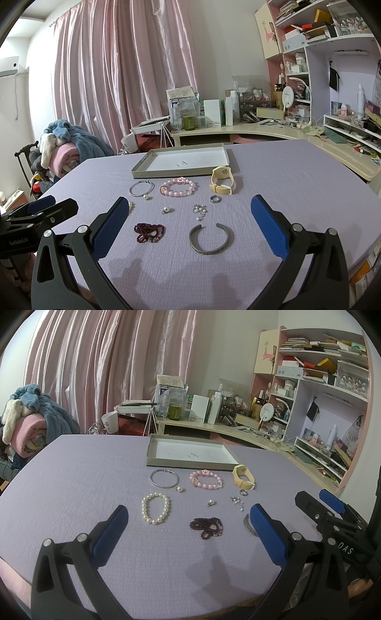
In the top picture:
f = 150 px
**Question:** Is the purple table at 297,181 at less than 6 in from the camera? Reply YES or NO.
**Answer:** NO

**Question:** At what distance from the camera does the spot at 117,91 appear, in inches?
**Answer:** Maybe 42.0 in.

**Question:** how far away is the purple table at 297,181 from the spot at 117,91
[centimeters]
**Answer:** Roughly 132.9 cm.

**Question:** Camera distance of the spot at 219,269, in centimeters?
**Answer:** About 16.3 cm from the camera.

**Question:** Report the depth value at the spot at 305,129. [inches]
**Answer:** Its depth is about 27.8 in.

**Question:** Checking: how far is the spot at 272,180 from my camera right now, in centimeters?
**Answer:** It's 33.5 cm away.

